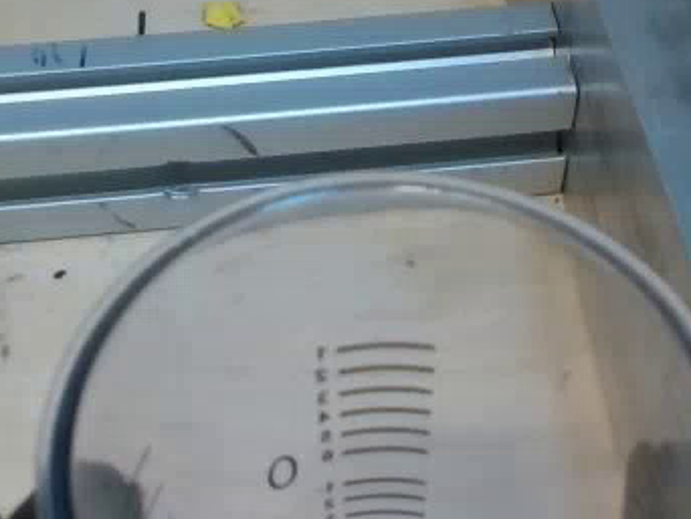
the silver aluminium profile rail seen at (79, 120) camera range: 252 mm
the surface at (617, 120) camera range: 220 mm
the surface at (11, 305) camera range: 251 mm
